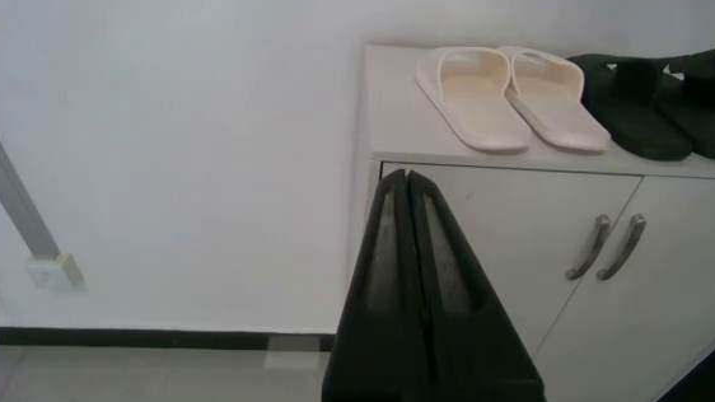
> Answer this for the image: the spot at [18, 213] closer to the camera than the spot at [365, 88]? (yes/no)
no
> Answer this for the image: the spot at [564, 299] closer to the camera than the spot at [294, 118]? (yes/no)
yes
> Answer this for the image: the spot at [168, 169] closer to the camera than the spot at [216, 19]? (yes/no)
no
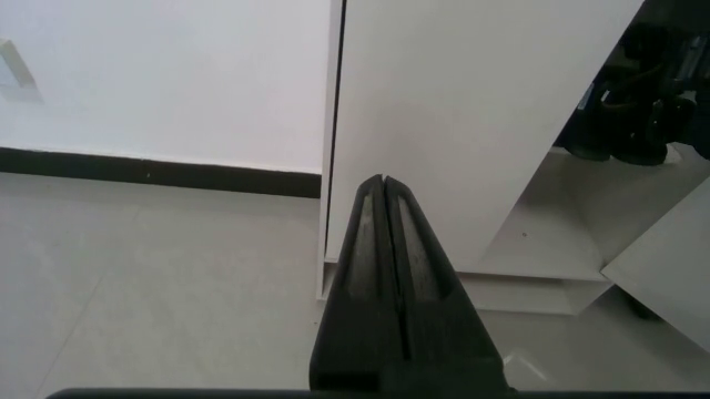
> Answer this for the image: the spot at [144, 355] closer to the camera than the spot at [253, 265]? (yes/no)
yes
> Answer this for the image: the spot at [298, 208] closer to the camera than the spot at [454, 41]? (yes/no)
no
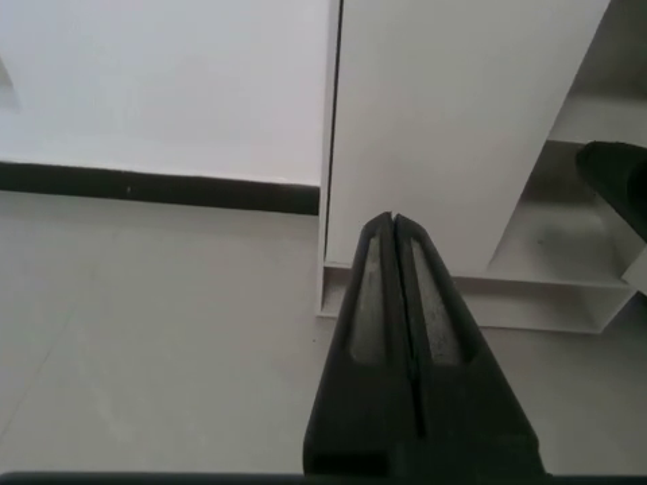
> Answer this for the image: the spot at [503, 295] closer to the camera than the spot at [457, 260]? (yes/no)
no
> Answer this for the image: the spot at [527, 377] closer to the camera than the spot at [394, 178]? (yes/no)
no
